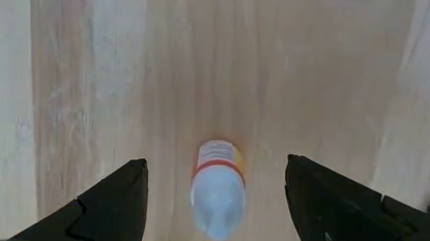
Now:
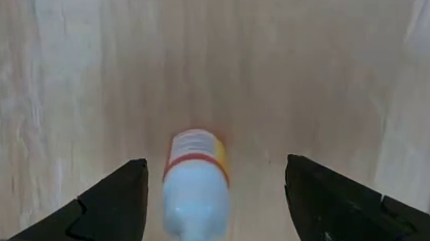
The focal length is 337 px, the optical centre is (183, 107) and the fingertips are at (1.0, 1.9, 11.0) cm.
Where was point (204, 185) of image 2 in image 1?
[225, 184]
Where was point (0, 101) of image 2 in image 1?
[57, 110]
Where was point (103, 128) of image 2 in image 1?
[140, 136]
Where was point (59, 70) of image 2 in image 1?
[108, 87]
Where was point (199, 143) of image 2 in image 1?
[221, 151]
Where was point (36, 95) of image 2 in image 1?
[88, 106]
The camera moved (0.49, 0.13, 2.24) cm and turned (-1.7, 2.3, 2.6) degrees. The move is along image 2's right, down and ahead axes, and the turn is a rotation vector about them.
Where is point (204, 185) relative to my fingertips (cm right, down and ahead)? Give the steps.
Match in image 1: (225, 184)
Lens distortion: small, but the point shifts too little to triangulate reliably
Depth by eye ≈ 7.8 cm
Right of the camera = (x - centre x) · depth / focal length = (204 - 183) · 7.8 / 337 = 0.5 cm
Down from the camera = (y - centre y) · depth / focal length = (185 - 107) · 7.8 / 337 = 1.8 cm
From the fingertips = (right, down, depth) - fingertips = (0.5, 1.8, 7.8) - (1.0, 1.9, 11.0) = (-0.5, -0.1, -3.2) cm
Would the fingertips close on that exact spot? maybe
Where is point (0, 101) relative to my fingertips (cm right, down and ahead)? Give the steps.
Match in image 1: (57, 110)
Lens distortion: small
Corrected for the turn = (57, 110) rotated by (1.7, -2.3, -2.6) degrees = (41, 106)
Shift in x = 41 - 0 = 41 px
Pixels from centre = 41 - 183 = -142 px
Depth = (focal length · move right - pixels from centre · move ahead) / shift = (337 · 0.49 - (-142) · 2.24) / 41 = (165.13 - (-318.08)) / 41 = 483.21 / 41 = 11.8 cm
Right of the camera = (x - centre x) · depth / focal length = (0 - 183) · 11.8 / 337 = -6.4 cm
Down from the camera = (y - centre y) · depth / focal length = (101 - 107) · 11.8 / 337 = -0.2 cm
From the fingertips = (right, down, depth) - fingertips = (-6.4, -0.2, 11.8) - (1.0, 1.9, 11.0) = (-7.4, -2.1, 0.8) cm
Would the fingertips close on that exact spot? no
